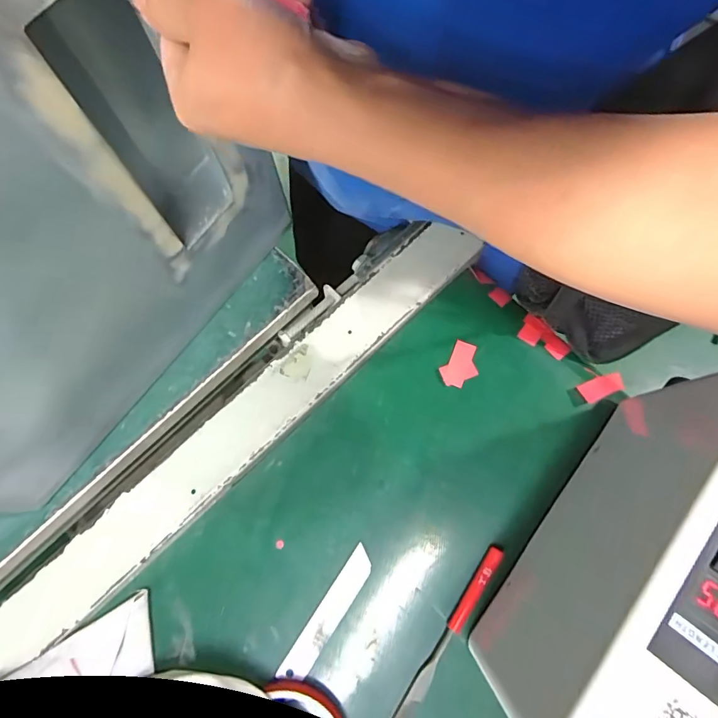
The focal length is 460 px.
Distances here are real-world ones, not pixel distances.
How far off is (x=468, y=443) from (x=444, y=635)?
129 mm

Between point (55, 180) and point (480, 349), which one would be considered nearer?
point (55, 180)

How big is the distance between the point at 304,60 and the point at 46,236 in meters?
0.16

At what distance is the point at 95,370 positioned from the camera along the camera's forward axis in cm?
30.4

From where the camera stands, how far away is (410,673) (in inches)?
11.73

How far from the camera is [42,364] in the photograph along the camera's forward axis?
0.869 ft

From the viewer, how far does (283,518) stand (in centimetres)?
33.2

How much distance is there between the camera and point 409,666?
0.981 feet

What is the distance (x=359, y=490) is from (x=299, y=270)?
19.1cm

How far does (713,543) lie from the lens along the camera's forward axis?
18.2cm

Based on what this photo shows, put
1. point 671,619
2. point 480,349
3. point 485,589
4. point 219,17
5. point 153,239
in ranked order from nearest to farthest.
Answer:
point 219,17
point 671,619
point 153,239
point 485,589
point 480,349

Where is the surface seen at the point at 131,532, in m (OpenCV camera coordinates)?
(-0.191, 0.145, 0.382)

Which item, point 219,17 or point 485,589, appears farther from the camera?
point 485,589

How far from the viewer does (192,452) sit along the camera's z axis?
1.107 feet

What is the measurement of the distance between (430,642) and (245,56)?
0.34 meters

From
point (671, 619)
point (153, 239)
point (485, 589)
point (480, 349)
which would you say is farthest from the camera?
point (480, 349)

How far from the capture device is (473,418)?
0.34 m

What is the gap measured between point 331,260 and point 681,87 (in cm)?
55.3

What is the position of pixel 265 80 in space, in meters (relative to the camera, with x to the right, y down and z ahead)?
(-0.031, -0.091, 0.149)

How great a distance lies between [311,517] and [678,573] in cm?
22.3

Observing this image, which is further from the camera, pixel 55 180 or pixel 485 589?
pixel 485 589

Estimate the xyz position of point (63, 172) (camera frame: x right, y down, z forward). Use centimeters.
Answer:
(-13.7, -8.6, 21.0)

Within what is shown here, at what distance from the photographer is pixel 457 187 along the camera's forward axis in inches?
5.70
